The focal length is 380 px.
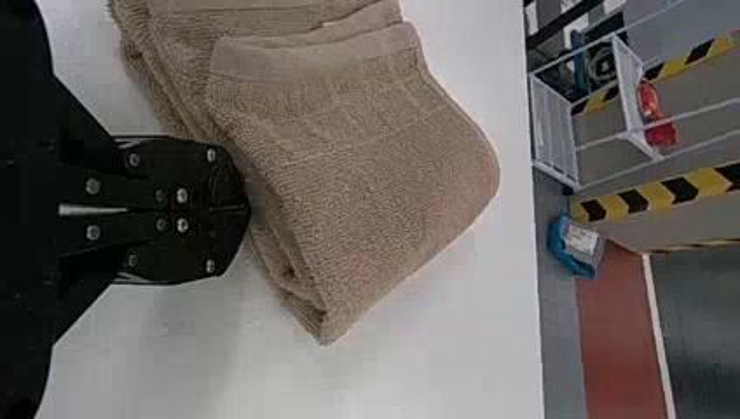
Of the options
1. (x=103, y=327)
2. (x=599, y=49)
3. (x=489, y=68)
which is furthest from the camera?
(x=599, y=49)

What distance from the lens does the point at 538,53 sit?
7.373 ft

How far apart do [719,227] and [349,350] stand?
2.426 m

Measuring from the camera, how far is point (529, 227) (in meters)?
0.375

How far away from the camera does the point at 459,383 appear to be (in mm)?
276

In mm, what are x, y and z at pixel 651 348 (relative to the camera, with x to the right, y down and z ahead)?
(1649, 839, 2242)

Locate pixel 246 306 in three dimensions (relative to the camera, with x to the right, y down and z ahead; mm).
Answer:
(-70, 54, 206)

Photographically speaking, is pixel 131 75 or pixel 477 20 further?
pixel 477 20

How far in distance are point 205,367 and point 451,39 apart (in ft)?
1.163

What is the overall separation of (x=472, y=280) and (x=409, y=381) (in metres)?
0.100

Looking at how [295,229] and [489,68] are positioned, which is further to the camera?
[489,68]

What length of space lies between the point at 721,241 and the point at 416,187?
263.0 cm

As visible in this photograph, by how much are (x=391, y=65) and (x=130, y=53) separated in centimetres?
14.9

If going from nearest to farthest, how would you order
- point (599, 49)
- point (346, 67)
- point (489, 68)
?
point (346, 67)
point (489, 68)
point (599, 49)

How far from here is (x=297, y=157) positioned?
180mm

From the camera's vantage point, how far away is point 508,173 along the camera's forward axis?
0.378m

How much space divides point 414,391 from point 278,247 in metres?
0.141

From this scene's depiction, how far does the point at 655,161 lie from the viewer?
5.569ft

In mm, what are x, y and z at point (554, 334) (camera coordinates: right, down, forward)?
(809, 573, 1708)

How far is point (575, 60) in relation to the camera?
230.1cm

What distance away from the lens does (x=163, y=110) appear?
0.637ft

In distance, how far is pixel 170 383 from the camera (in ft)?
0.582
